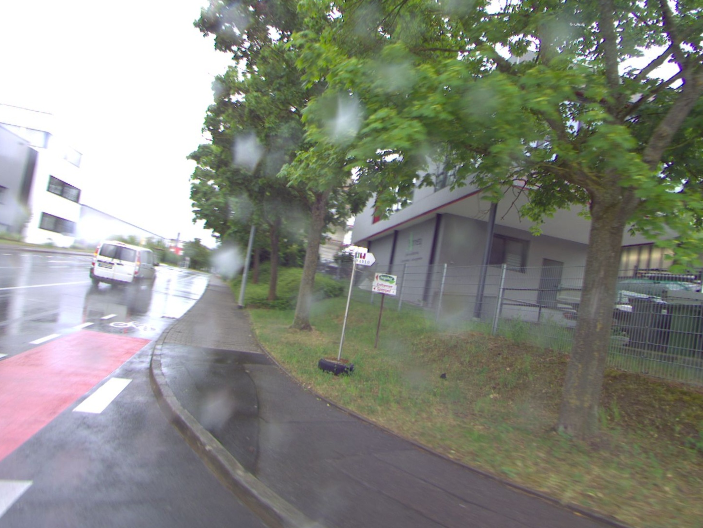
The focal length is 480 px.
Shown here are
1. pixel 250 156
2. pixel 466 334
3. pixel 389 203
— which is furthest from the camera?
pixel 250 156

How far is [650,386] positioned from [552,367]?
4.91ft

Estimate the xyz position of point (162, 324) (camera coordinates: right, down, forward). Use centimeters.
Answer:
(-473, 146, 1169)

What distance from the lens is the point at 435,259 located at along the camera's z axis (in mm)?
18593

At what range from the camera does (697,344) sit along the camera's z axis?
7926 millimetres

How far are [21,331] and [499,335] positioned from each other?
9.01 meters

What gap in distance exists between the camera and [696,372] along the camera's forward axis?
282 inches

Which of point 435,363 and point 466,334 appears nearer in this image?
point 435,363

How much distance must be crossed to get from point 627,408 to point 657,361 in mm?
2311

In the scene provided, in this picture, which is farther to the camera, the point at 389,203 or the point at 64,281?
the point at 64,281

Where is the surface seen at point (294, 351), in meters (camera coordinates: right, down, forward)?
(-1.11, 1.62, 9.16)

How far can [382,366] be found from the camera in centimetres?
875

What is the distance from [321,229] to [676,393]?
8196mm

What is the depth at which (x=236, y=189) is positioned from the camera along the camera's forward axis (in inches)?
491

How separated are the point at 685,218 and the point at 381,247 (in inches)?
905

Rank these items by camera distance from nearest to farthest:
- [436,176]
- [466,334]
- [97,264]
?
[436,176]
[466,334]
[97,264]

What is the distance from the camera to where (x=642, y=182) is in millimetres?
4104

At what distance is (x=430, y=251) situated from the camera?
63.6 feet

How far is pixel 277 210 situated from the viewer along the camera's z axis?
1357 centimetres

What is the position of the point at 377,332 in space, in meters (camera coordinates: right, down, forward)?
(0.67, 1.70, 12.29)

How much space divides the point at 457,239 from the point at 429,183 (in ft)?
44.0

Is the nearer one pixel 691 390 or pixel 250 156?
pixel 691 390

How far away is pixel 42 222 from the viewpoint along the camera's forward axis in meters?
47.2
